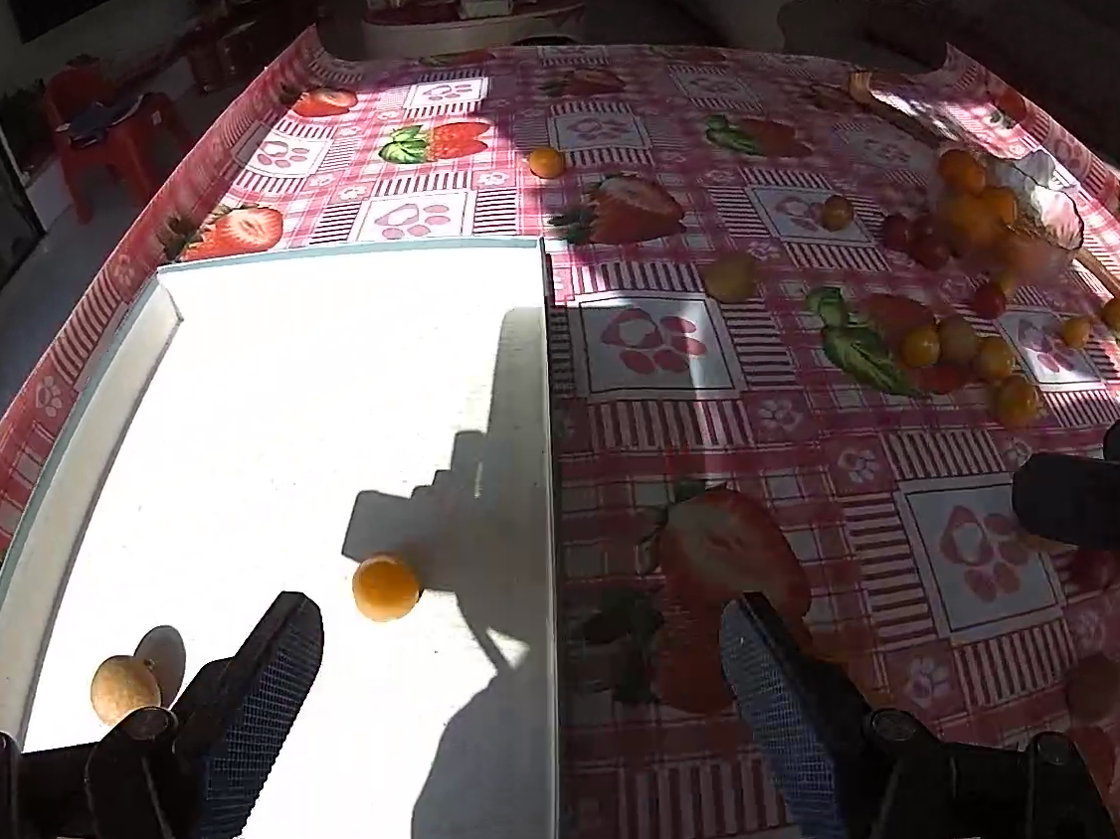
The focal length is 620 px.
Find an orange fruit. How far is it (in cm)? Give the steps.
Pixel: (384, 583)
Edge pixels: (354, 597), (417, 576)
Apparent size = sqrt((417 - 354)**2 + (597 - 576)**2) = 66 px
Actual size ~ 2.1 cm
Depth = focal length * actual size / apparent size = 620 * 2.1 / 66 = 19.7 cm
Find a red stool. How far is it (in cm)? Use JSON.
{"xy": [75, 89], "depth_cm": 142.3}
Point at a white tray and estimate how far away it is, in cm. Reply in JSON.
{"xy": [279, 417], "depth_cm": 25.2}
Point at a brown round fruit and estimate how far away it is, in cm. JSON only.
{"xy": [838, 211], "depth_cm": 32.2}
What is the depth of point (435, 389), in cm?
25.8
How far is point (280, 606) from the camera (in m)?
0.102
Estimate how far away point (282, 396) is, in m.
0.260
